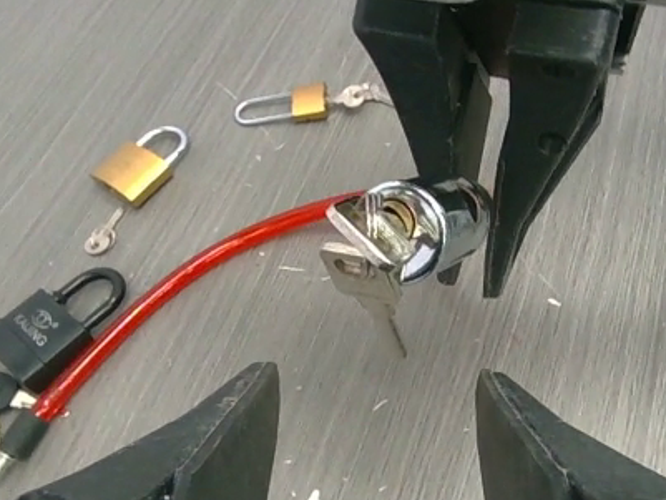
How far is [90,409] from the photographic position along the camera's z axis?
0.404 metres

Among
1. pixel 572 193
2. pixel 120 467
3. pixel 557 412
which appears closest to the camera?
pixel 120 467

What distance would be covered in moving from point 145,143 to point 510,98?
0.403 metres

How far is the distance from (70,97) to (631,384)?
491 millimetres

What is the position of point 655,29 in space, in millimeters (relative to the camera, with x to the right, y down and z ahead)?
(256, -175, 511)

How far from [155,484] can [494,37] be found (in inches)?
5.83

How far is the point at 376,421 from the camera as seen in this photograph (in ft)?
1.208

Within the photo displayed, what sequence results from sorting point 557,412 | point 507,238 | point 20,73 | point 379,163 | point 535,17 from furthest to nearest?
point 20,73
point 379,163
point 557,412
point 507,238
point 535,17

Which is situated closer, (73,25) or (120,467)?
(120,467)

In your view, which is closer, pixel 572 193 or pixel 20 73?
pixel 572 193

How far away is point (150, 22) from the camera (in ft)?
2.014

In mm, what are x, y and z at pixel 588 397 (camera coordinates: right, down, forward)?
(145, 84, 354)

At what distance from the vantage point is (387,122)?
49.9 cm

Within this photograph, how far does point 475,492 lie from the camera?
1.102ft

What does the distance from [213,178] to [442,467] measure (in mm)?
271

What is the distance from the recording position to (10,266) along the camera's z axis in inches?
18.87

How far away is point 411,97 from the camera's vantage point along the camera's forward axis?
186 millimetres

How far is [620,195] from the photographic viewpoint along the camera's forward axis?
428mm

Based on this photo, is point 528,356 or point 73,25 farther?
point 73,25

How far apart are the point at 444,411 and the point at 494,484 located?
25.8cm

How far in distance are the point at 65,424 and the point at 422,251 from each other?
1.086ft

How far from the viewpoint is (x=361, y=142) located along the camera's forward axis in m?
0.491

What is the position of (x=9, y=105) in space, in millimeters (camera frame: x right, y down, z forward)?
(-272, -121, 580)
